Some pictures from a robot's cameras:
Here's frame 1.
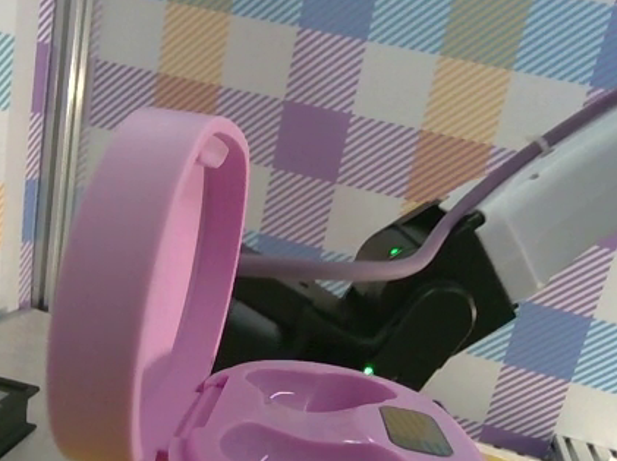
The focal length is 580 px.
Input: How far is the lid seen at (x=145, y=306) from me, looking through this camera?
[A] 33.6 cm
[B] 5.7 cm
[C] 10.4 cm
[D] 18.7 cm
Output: [B] 5.7 cm
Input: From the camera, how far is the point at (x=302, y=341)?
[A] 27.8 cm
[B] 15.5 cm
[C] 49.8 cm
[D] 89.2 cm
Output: [A] 27.8 cm
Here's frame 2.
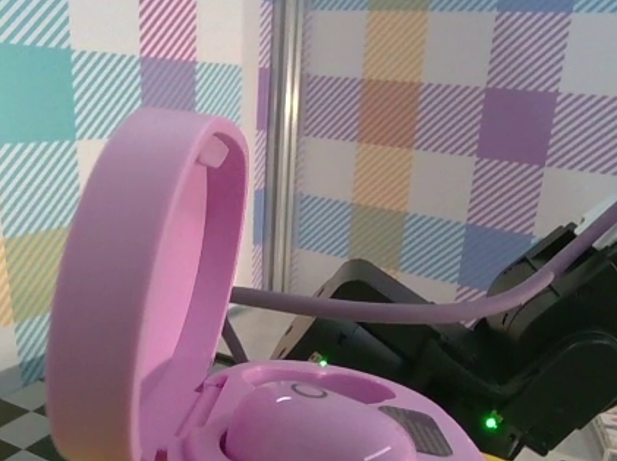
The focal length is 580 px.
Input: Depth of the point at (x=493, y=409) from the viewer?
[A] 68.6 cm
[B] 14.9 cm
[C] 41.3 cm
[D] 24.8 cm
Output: [D] 24.8 cm
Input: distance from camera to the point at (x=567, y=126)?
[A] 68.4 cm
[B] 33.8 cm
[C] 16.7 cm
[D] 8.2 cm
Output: [A] 68.4 cm
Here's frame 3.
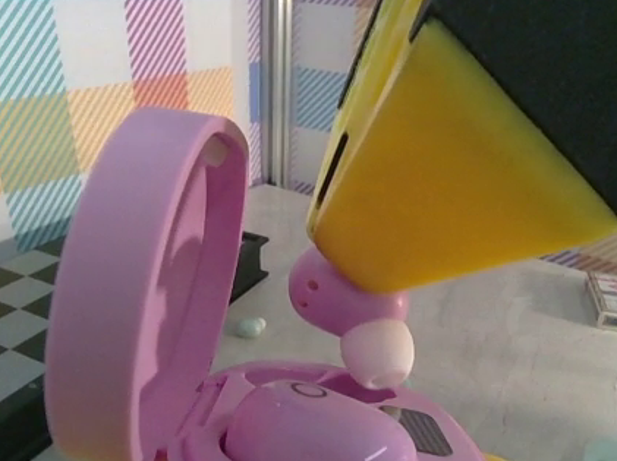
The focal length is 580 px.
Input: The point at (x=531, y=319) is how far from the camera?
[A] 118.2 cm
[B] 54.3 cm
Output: [B] 54.3 cm
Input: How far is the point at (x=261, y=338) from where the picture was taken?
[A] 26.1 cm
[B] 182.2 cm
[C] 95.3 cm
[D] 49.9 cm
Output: [D] 49.9 cm
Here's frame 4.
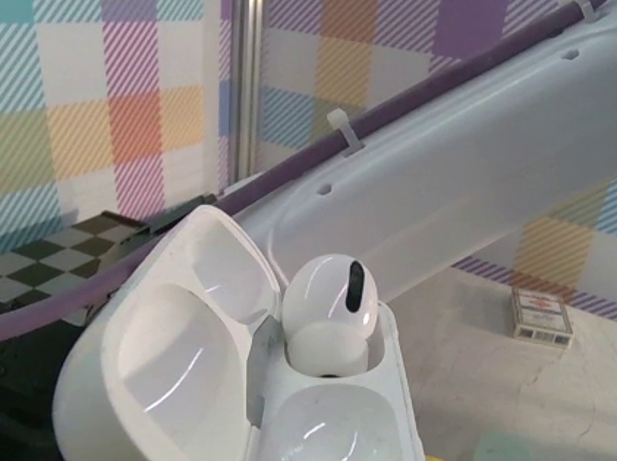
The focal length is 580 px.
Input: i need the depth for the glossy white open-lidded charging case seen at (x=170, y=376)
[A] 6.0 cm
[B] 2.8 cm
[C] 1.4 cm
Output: [A] 6.0 cm
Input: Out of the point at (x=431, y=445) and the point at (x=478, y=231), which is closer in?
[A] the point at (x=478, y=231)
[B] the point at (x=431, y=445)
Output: [A] the point at (x=478, y=231)
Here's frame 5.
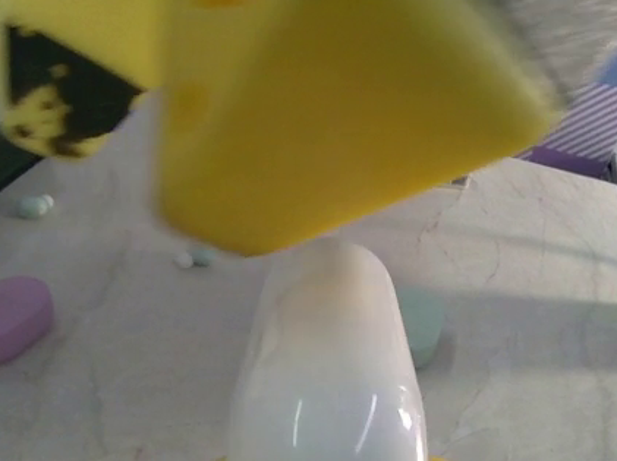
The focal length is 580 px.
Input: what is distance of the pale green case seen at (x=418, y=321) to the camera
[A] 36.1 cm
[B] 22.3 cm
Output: [A] 36.1 cm
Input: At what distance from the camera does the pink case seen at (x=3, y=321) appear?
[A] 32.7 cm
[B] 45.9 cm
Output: [A] 32.7 cm
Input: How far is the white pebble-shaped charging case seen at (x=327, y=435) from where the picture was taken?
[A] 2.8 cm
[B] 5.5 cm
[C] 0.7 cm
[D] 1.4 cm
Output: [B] 5.5 cm
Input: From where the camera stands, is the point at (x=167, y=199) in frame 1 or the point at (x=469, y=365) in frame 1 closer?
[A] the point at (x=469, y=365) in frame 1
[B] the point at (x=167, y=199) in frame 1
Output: [B] the point at (x=167, y=199) in frame 1
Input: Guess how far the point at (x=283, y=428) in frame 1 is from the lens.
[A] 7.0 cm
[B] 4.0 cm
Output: [A] 7.0 cm
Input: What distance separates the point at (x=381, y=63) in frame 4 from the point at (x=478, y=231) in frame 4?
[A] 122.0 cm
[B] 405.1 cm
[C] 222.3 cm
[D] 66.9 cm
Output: [D] 66.9 cm
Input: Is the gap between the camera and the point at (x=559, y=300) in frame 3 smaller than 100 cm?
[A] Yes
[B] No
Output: [A] Yes
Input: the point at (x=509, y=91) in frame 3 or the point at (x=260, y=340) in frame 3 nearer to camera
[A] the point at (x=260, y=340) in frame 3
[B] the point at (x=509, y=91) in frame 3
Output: [B] the point at (x=509, y=91) in frame 3
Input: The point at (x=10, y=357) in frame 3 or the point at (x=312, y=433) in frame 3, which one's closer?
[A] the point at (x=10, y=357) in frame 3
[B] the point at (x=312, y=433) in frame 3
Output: [B] the point at (x=312, y=433) in frame 3
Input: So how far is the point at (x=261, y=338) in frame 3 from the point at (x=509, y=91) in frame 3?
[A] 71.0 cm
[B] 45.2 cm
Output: [B] 45.2 cm
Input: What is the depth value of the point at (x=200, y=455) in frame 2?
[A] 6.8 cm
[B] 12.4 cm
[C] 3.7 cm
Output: [A] 6.8 cm
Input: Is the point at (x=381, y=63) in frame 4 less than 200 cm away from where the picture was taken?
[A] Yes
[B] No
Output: [A] Yes
